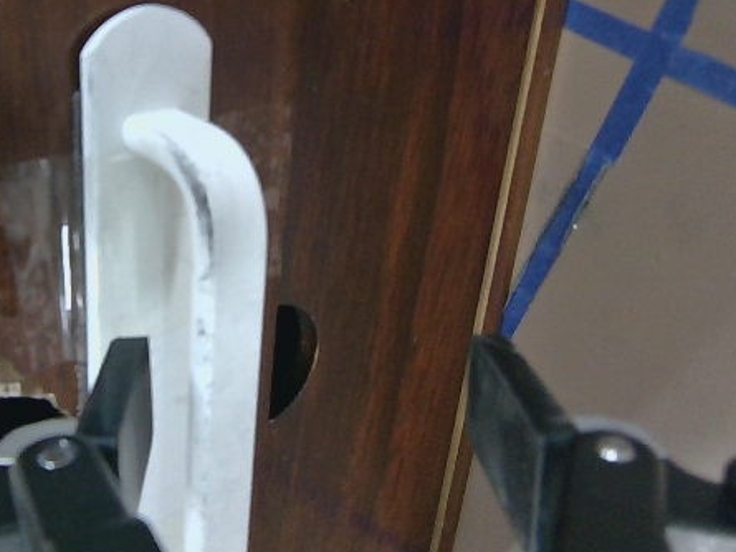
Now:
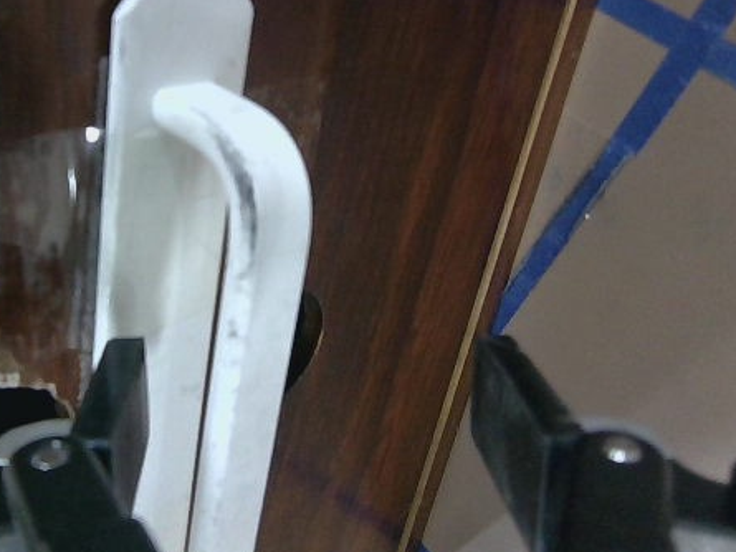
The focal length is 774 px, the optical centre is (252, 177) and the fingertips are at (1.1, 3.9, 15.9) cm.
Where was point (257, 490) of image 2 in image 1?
[243, 484]
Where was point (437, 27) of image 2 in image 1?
[400, 52]
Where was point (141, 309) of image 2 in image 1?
[130, 321]
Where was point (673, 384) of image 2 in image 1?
[669, 386]
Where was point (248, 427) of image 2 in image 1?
[226, 422]
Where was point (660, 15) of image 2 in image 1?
[623, 29]
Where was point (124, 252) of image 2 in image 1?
[108, 267]
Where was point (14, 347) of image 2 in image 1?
[13, 359]
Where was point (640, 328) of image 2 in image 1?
[634, 332]
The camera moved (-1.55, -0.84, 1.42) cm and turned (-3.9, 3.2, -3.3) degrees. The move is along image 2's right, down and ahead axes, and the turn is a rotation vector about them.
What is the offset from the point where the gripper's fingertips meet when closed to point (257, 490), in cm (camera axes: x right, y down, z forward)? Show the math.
Same point in image 1: (243, 484)
Lens distortion: small
Without the rotation = (243, 484) rotated by (3.9, -3.2, 3.3) degrees = (185, 423)
Disparity in x = 185 − 257 = -72 px
Pixels from centre = 185 − 252 = -67 px
Depth = (focal length × move right − pixels from centre × move ahead) / disparity = (774 × (-1.55) − (-67) × 1.42) / (-72) = (-1199.7 − (-95.14)) / (-72) = -1104.56 / (-72) = 15.3 cm
Right of the camera = (x − centre x) × depth / focal length = (257 − 252) × 15.3 / 774 = 0.1 cm
Down from the camera = (y − centre y) × depth / focal length = (490 − 177) × 15.3 / 774 = 6.2 cm
Offset = (right, down, depth) − fingertips = (0.1, 6.2, 15.3) − (1.1, 3.9, 15.9) = (-1.0, 2.3, -0.6) cm
Between the fingers? no
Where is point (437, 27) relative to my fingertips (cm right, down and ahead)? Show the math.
Same point in image 1: (400, 52)
Lens distortion: small
Without the rotation = (400, 52) rotated by (3.9, -3.2, 3.3) degrees = (366, 6)
Disparity in x = 366 − 437 = -71 px
Pixels from centre = 366 − 252 = 114 px
Depth = (focal length × move right − pixels from centre × move ahead) / disparity = (774 × (-1.55) − 114 × 1.42) / (-71) = (-1199.7 − 161.88) / (-71) = -1361.58 / (-71) = 19.2 cm
Right of the camera = (x − centre x) × depth / focal length = (437 − 252) × 19.2 / 774 = 4.6 cm
Down from the camera = (y − centre y) × depth / focal length = (27 − 177) × 19.2 / 774 = -3.7 cm
Offset = (right, down, depth) − fingertips = (4.6, -3.7, 19.2) − (1.1, 3.9, 15.9) = (3.5, -7.6, 3.3) cm
Between the fingers? no
